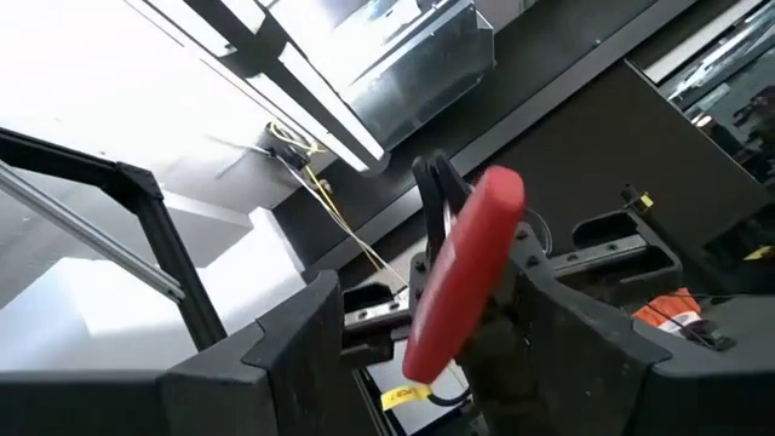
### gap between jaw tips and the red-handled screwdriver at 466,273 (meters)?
Estimated at 0.010m.

